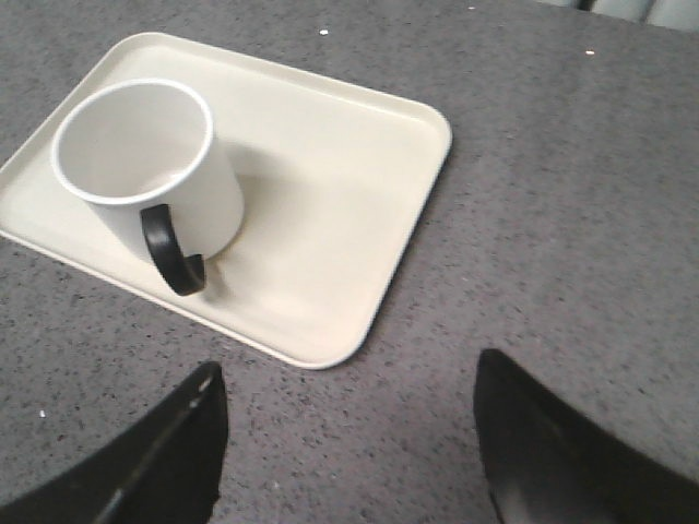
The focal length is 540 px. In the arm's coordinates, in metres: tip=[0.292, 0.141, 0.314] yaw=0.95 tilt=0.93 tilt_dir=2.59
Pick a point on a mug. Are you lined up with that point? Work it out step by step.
Mug: pixel (137, 152)
Going straight down, the gripper lands at: (399, 512)
Offset right in the picture ≈ -0.164 m
Offset up in the picture ≈ 0.224 m
Picture right, in the arm's axes = (cos(yaw), sin(yaw)) = (cos(0.95), sin(0.95)) = (0.582, 0.813)
Picture up, in the arm's axes = (-sin(yaw), cos(yaw)) = (-0.813, 0.582)
Move = offset right × picture right + offset up × picture up = -0.164 × (0.582, 0.813) + 0.224 × (-0.813, 0.582) = (-0.278, -0.003) m
Target = tip + move = (0.292, 0.141) + (-0.278, -0.003) = (0.014, 0.138) m
Distance to move = √((-0.278)² + (-0.003)²) = 0.278 m
Lined up (within 0.02 m)? 0.278 ≥ 0.02, so no
